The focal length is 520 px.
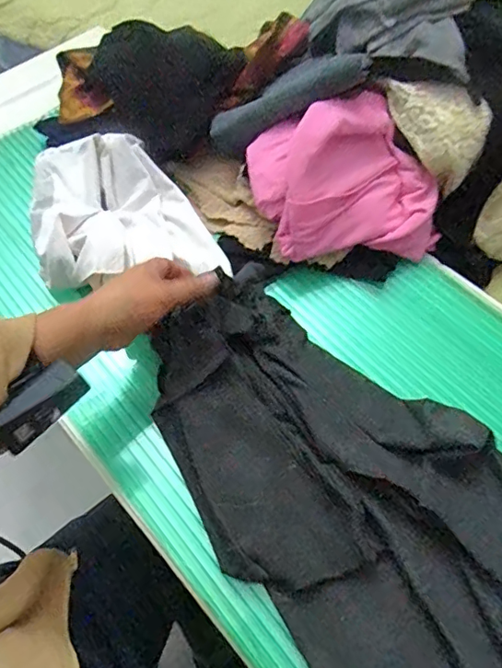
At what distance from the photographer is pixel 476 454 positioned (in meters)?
0.475

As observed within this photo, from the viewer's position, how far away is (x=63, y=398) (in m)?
0.379

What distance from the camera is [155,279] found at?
0.476 meters

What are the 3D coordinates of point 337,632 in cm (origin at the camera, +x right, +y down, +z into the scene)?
(6.9, 23.8, 43.2)

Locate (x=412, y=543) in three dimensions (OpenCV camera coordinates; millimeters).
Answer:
(133, 173, 446)

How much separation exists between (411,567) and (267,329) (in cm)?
24.2

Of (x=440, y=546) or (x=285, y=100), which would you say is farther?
(x=285, y=100)

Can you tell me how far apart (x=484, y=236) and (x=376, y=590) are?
40.2 centimetres

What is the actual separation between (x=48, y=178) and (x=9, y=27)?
22.77 inches

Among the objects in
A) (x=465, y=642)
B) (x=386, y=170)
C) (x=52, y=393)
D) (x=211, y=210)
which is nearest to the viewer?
(x=52, y=393)

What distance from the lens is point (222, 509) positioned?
1.506 feet

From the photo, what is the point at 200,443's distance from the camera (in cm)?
48.6

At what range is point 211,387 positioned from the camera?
50.5 cm

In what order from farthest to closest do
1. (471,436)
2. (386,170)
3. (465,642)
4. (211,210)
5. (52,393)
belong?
1. (211,210)
2. (386,170)
3. (471,436)
4. (465,642)
5. (52,393)

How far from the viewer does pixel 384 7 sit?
530 millimetres

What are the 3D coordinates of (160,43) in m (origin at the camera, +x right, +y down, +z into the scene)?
(-0.120, -0.387, 0.678)

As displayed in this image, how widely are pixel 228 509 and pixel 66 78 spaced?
1.954ft

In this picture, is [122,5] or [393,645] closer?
[393,645]

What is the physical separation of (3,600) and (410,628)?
325mm

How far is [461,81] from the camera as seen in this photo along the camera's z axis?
540 millimetres

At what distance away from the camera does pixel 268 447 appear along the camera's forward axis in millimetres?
481

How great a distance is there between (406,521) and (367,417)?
0.093 metres

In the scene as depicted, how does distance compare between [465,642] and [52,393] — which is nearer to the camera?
[52,393]
